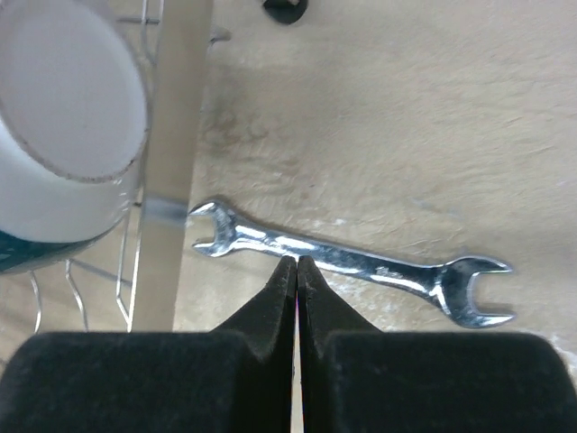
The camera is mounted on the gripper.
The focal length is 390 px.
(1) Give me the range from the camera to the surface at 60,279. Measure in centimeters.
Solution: I'd say 28.7 cm.
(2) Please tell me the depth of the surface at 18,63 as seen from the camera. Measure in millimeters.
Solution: 102 mm from the camera.
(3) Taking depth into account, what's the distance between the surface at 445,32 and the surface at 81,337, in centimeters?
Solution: Best guess: 18.8 cm.
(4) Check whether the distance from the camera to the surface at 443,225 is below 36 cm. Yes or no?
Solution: yes
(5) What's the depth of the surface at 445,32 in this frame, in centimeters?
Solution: That's 17.3 cm.
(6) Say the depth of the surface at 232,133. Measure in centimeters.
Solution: That's 22.0 cm.
